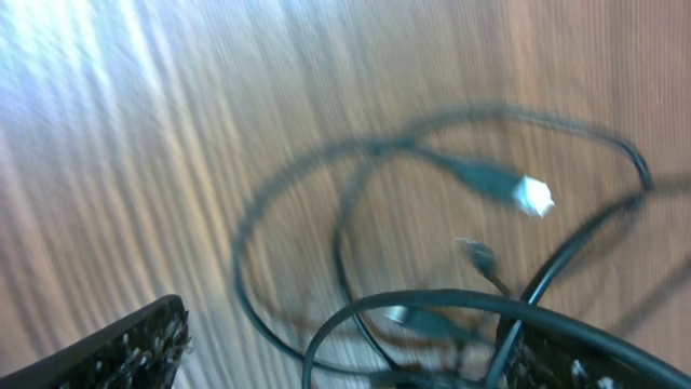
How far does the camera sit from pixel (190, 205) in mm? Tell me briefly.

Seen from the camera, pixel (190, 205) lies at a depth of 154mm.

I'm wondering how far pixel (61, 32) is from pixel (629, 327). (in mm) Tell me briefly.

distance from pixel (629, 327) to pixel (61, 32) is roughly 308mm

Who's farther from the camera here, pixel (61, 32) or pixel (534, 300)? Tell me briefly.

Of pixel (61, 32) and pixel (534, 300), the camera is farther from pixel (534, 300).

